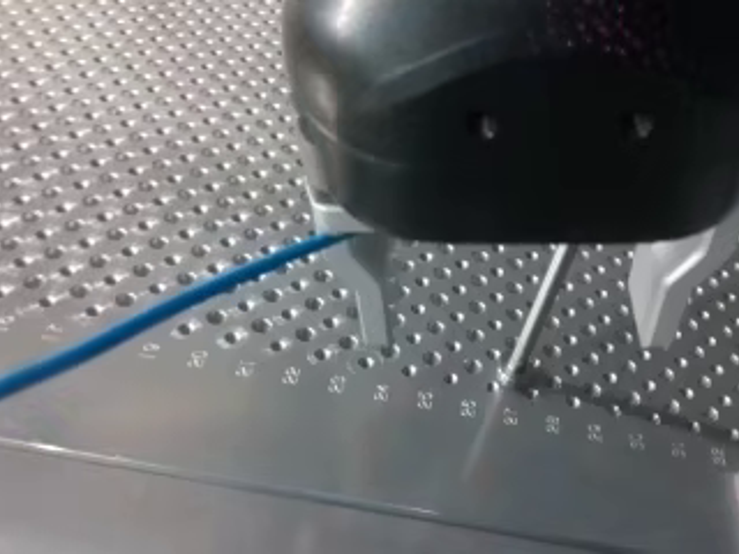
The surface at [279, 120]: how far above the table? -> about 0.0 in
